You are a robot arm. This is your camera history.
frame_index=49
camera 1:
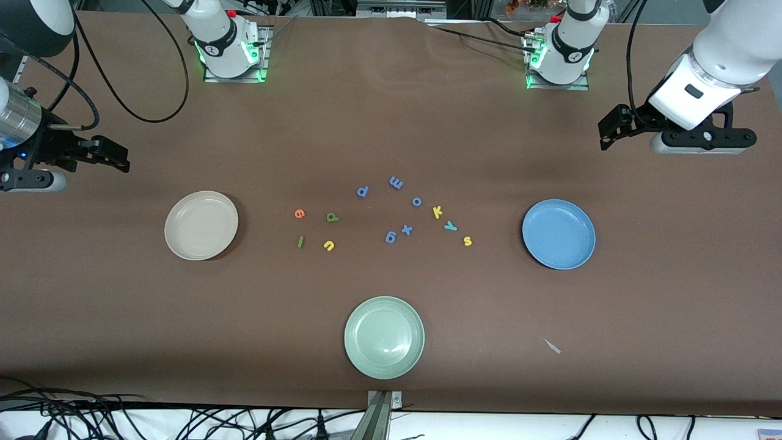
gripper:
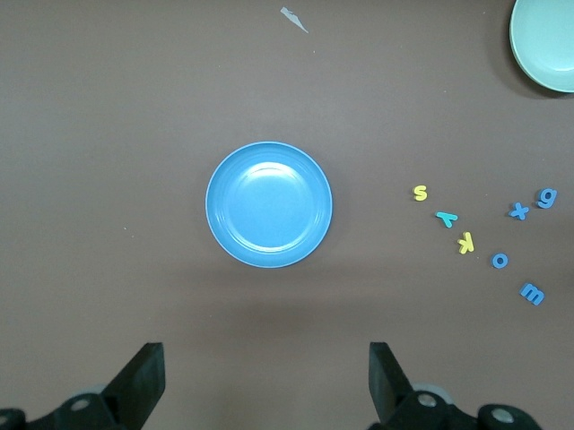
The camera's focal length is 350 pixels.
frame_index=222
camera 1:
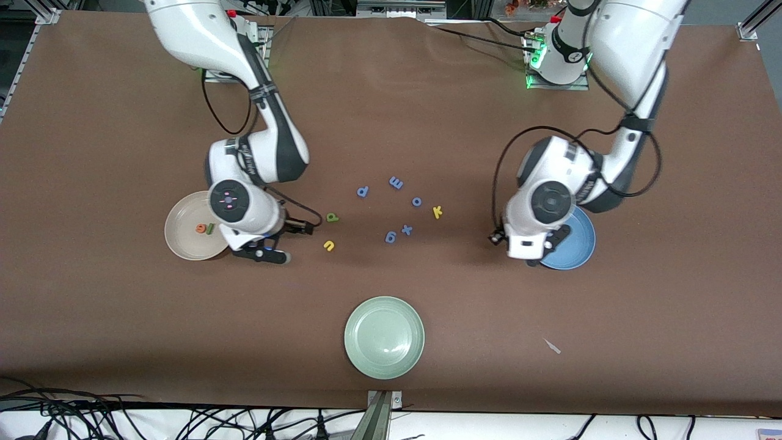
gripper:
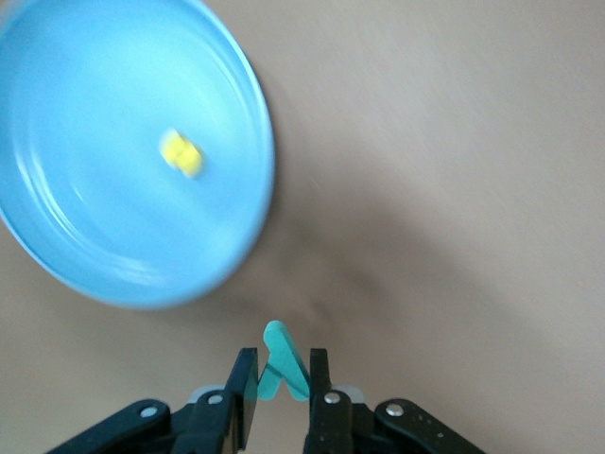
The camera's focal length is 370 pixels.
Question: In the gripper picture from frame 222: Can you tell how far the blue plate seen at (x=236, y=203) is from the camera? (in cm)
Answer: About 22.8 cm

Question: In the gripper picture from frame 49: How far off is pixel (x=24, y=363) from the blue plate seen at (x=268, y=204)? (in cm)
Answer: About 50.5 cm

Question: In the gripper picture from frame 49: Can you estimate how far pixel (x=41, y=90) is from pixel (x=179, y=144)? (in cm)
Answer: About 23.6 cm

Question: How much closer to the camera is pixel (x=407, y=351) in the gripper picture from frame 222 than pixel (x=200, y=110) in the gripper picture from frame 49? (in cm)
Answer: 30.9 cm

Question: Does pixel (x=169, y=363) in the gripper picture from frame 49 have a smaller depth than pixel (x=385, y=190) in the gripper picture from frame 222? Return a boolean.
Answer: False

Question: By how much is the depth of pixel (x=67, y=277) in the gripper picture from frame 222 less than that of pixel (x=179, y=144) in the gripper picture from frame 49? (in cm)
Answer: 31.2 cm

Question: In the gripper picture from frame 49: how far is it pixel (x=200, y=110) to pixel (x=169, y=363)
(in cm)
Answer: About 42.8 cm

